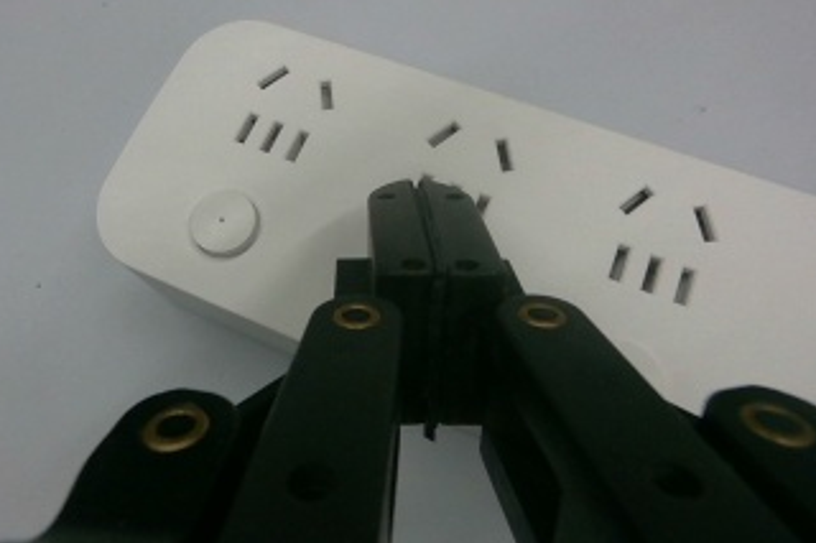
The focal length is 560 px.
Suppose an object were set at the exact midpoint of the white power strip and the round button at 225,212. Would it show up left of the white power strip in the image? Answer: yes
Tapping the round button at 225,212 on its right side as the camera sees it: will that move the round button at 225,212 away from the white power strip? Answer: yes
